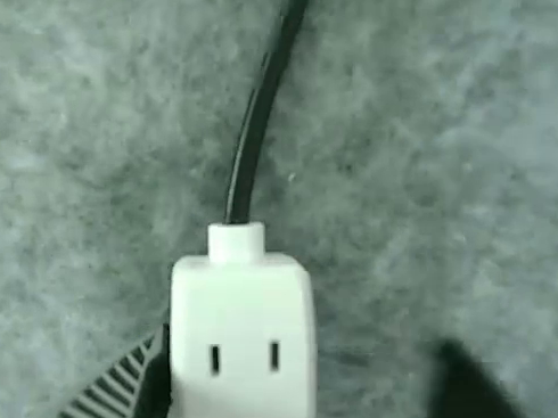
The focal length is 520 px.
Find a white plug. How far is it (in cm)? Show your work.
Location: (243, 318)
Opposite edges: (171, 361), (314, 356)
Size in pixels = √((314 − 171)² + (361 − 356)²) = 143 px
Real size ≈ 2.7 cm
Depth = focal length × real size / size in pixels = 520 × 2.7 / 143 = 9.8 cm
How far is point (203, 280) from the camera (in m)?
0.096
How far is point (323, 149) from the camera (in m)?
0.101
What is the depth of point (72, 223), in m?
0.107
